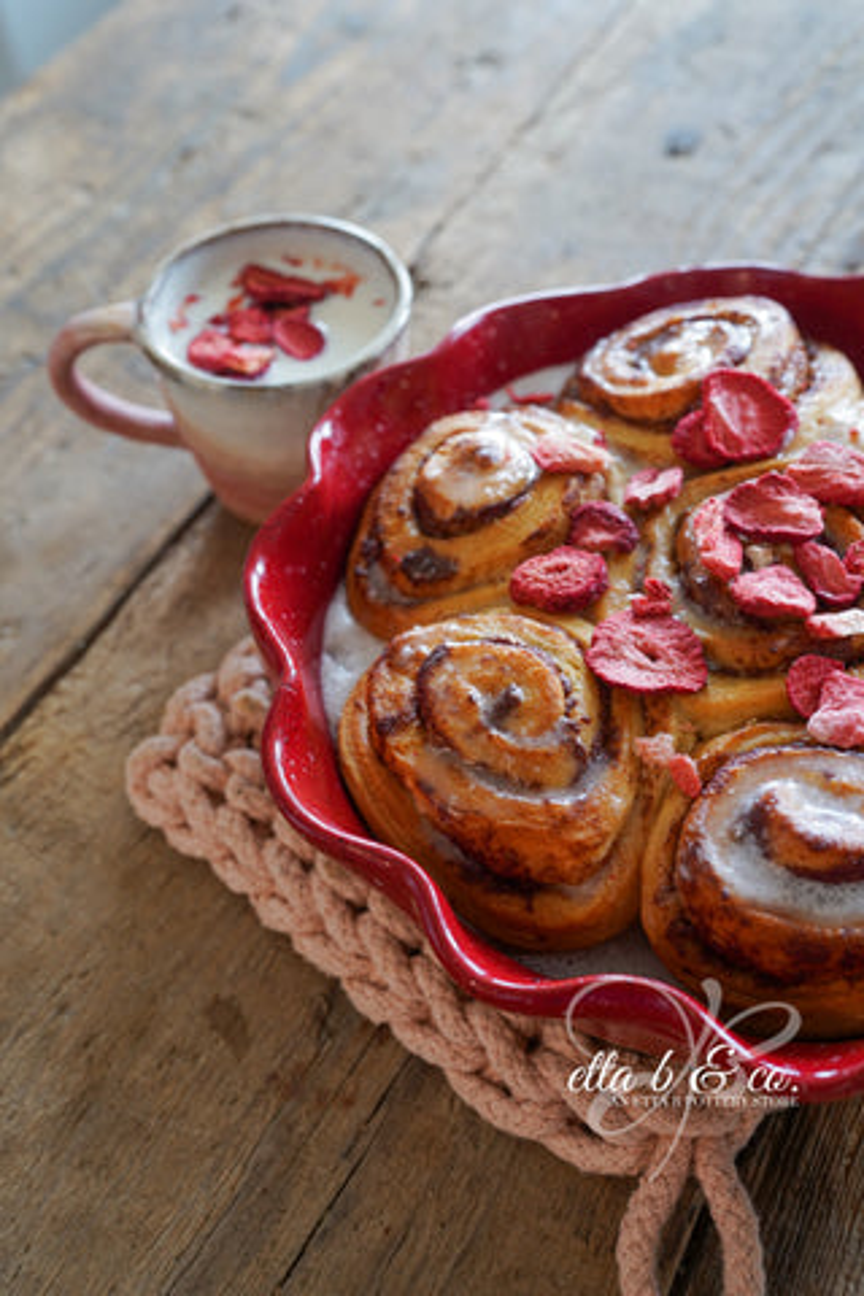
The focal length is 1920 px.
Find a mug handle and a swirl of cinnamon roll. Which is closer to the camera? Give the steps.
Mug handle: at (98, 395), depth: about 62.5 cm
Swirl of cinnamon roll: at (503, 776), depth: about 48.8 cm
Comparison: 48.8 < 62.5
Answer: swirl of cinnamon roll
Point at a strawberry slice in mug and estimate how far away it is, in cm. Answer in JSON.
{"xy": [228, 355], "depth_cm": 59.9}
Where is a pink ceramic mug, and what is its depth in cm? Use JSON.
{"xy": [228, 403], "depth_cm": 57.7}
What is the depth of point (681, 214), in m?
0.71
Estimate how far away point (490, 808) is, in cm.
48.4
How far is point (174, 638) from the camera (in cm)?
60.0
